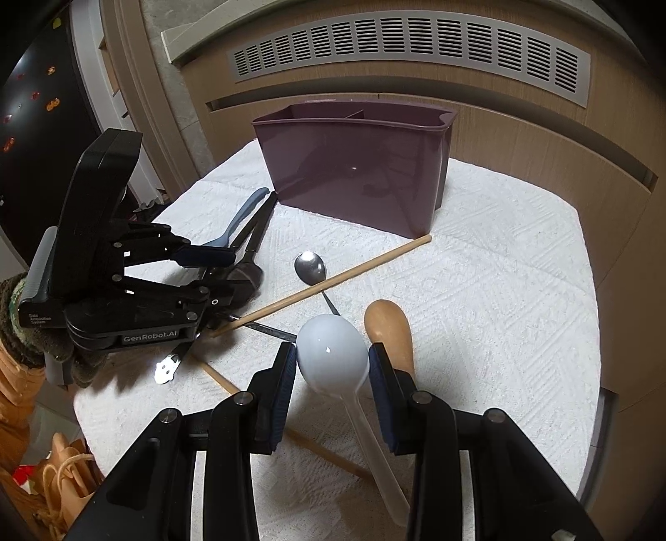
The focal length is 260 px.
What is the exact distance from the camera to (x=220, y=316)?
0.199 metres

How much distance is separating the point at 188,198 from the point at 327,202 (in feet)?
0.873

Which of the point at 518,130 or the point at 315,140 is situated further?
the point at 518,130

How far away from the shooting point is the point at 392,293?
7.55 inches

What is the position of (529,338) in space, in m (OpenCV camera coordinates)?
(0.147, 0.042, 0.146)

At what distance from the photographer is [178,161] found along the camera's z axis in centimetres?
52.0

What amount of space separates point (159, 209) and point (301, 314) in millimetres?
1665

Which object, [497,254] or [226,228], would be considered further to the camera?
[226,228]

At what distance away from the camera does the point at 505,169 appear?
0.877ft

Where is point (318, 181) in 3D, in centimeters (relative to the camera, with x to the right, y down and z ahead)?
(-1.2, -9.5, 22.8)

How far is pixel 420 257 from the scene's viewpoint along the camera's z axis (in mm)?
208

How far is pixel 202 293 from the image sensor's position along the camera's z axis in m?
0.154

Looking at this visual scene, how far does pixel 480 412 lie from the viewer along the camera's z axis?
0.125 m

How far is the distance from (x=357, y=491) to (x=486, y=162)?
0.387m

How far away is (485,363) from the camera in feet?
0.473

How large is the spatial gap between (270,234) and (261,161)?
0.673 ft
